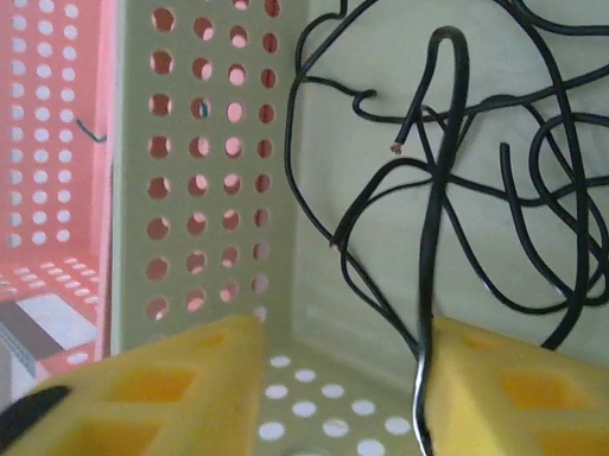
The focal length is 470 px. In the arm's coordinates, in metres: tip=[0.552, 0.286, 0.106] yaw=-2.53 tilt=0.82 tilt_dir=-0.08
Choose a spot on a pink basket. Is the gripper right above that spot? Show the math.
Pink basket: pixel (37, 37)
Where the gripper would land: (495, 274)
Error right in the image: about -0.300 m
Error up in the image: about 0.126 m
Image right, in the arm's axes = (cos(yaw), sin(yaw)) = (cos(-2.53), sin(-2.53)) = (-0.819, -0.574)
Image up, in the arm's axes = (-sin(yaw), cos(yaw)) = (0.574, -0.819)
Move = error right * image right + error up * image up = -0.300 * (-0.819, -0.574) + 0.126 * (0.574, -0.819) = (0.318, 0.069) m
Goal = tip + move = (0.552, 0.286) + (0.318, 0.069) = (0.870, 0.355) m
Length of the move = sqrt(0.318^2 + 0.069^2) = 0.325 m
Lined up (within 0.02 m)? 0.325 >= 0.02, so no
